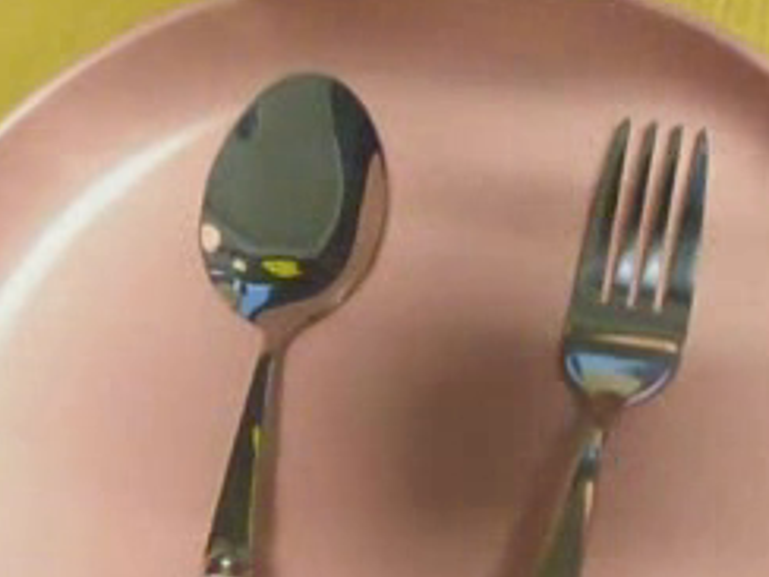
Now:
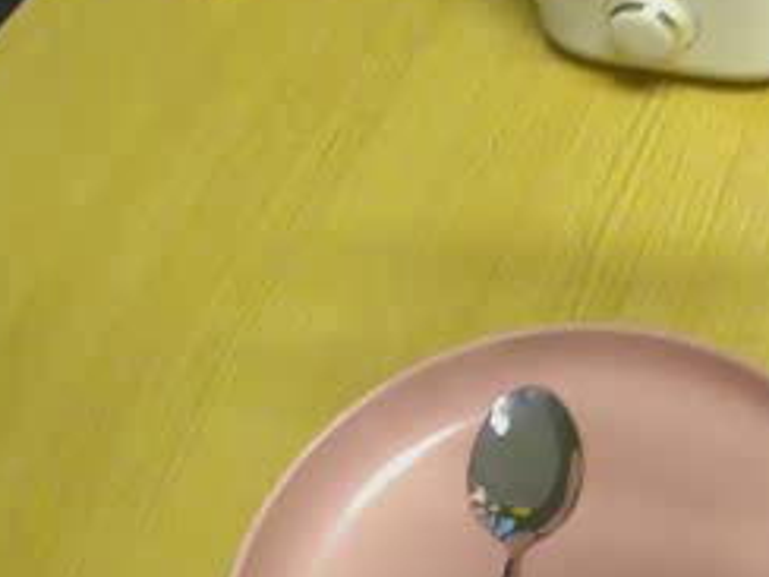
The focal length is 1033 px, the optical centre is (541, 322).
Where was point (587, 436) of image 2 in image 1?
[392, 140]
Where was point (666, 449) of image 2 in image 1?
[517, 144]
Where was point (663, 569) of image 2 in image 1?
[524, 353]
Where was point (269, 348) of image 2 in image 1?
out of view
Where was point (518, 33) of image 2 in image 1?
out of view
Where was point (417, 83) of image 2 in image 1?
out of view
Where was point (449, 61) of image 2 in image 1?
out of view
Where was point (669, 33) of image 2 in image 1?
out of view
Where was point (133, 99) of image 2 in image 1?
out of view
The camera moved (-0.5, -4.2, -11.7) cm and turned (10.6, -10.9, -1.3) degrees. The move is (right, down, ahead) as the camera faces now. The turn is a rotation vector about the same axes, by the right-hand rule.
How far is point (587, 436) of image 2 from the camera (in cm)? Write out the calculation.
Match in image 1: (392, 140)
Lens distortion: too large to triangulate
Depth by eye ≈ 31.2 cm
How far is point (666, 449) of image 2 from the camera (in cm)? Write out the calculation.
Match in image 1: (517, 144)
Lens distortion: too large to triangulate
Depth by eye ≈ 30.4 cm
